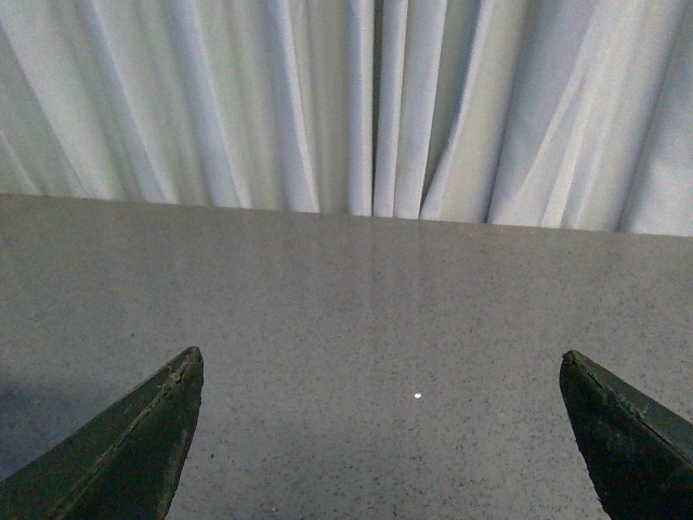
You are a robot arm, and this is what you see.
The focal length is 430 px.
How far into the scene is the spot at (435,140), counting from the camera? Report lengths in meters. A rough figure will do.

It's roughly 0.60 meters from the lens.

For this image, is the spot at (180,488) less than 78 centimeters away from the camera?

Yes.

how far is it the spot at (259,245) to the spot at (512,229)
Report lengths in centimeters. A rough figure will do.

I get 37 centimeters.

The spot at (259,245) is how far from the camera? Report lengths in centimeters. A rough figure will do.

It's about 63 centimeters away.

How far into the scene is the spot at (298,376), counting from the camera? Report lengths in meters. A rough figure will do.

Depth: 0.40 meters.

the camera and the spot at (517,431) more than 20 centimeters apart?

Yes.

